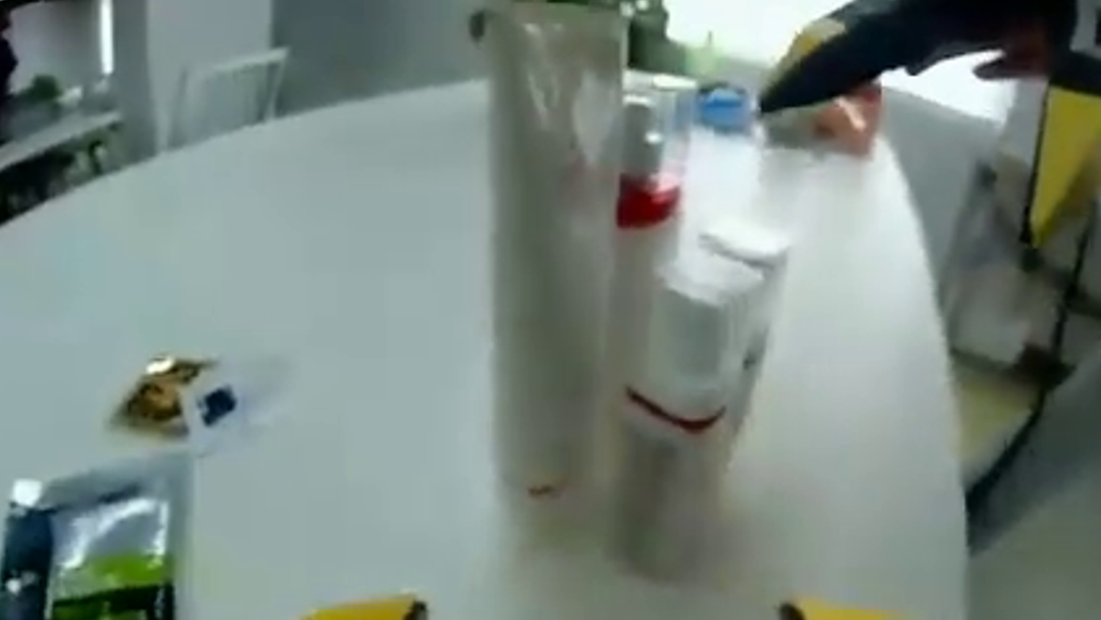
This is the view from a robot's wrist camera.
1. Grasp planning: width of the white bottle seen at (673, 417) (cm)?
I'd estimate 3.2 centimeters.
